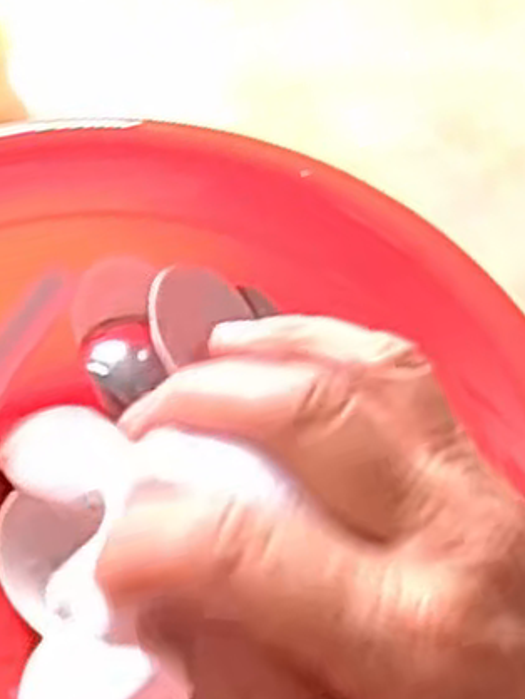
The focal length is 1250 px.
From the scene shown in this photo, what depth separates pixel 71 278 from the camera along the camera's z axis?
0.459 m

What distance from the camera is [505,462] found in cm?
39.3

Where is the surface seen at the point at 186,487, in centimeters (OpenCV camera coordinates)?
(-1.5, 2.8, 25.9)

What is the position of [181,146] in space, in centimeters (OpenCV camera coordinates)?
(-2.9, -7.1, 43.4)

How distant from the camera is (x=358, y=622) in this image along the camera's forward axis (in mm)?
234

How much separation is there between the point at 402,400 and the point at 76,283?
211 millimetres

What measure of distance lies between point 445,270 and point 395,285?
0.059 ft

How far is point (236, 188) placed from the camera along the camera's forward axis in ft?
1.430

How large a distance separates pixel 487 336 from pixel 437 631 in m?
0.186

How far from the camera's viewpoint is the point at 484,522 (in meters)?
0.254

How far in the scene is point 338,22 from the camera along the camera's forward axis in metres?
0.621

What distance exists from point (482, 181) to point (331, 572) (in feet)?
1.173

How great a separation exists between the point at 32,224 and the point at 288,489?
221mm

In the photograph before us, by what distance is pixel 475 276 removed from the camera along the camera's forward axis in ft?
1.349

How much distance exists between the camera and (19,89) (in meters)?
0.617

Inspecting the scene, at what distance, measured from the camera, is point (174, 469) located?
263 millimetres

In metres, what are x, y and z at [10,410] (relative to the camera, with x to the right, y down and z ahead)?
(-0.090, 0.021, 0.458)

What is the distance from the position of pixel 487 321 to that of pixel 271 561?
7.39 inches
